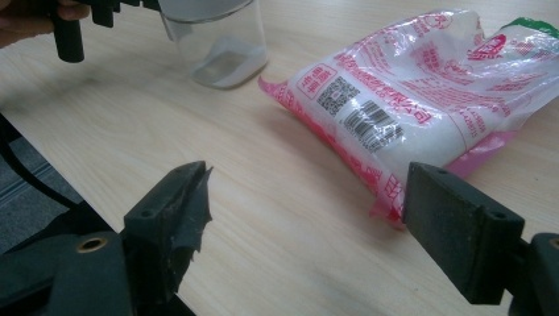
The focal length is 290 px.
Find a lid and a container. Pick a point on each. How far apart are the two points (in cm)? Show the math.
Lid: at (197, 15), depth ≈ 22.7 cm
Container: at (214, 26), depth ≈ 23.8 cm
Gap across the image ≈ 1.2 cm
Depth gap = 23.8 - 22.7 = 1.1 cm
Distance = √(gap across the image² + depth gap²) = √(1.2² + 1.1²) = 1.6 cm
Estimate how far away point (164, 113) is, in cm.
26.7
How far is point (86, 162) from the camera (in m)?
0.236
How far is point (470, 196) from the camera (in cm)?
7.2
